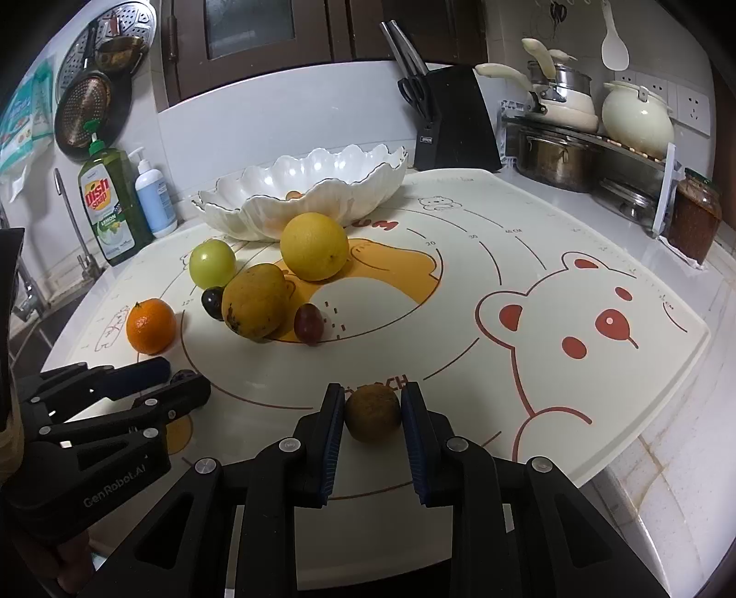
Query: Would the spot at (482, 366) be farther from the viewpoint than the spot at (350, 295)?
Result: nope
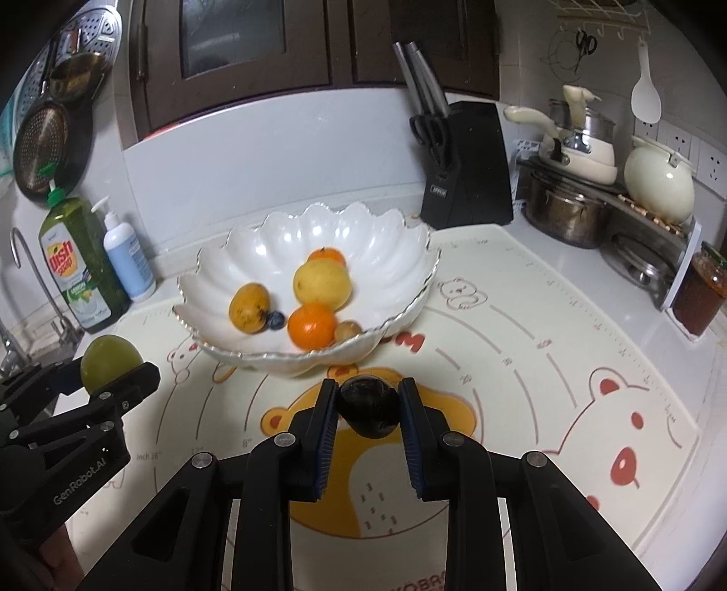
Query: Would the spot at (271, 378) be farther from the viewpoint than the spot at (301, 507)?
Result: yep
